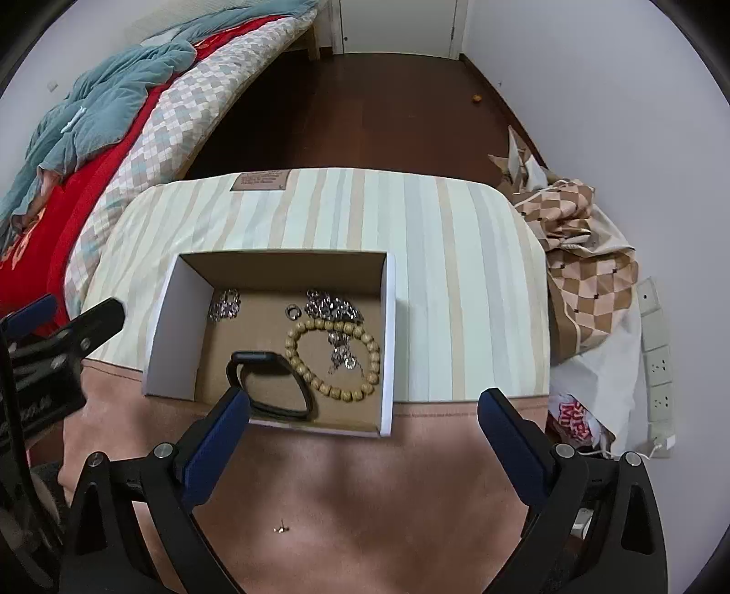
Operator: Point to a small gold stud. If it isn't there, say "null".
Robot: [281, 530]
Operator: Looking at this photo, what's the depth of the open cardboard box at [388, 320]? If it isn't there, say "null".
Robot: 17.2 cm
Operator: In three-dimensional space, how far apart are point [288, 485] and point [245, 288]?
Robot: 18.3 cm
